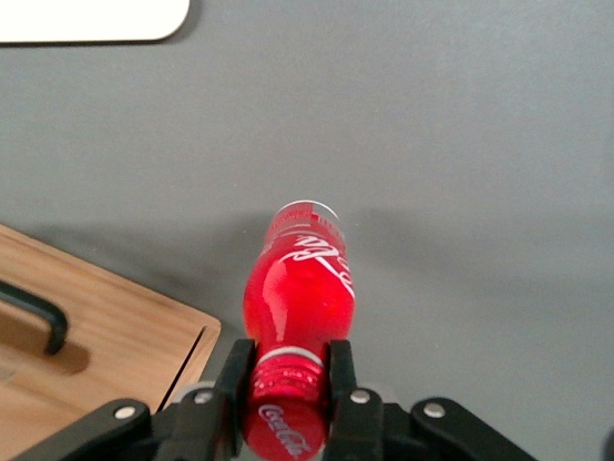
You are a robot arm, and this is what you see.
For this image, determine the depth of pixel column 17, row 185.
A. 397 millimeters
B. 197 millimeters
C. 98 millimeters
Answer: A.
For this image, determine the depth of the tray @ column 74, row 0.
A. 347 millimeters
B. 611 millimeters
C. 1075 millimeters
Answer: A.
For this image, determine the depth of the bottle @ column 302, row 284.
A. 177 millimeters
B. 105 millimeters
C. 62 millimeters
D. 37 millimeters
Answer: A.
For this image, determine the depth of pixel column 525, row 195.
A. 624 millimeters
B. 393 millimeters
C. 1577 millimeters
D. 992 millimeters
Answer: B.
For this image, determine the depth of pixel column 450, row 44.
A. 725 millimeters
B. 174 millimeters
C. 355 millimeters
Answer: C.
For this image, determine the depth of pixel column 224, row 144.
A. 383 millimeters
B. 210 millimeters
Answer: A.
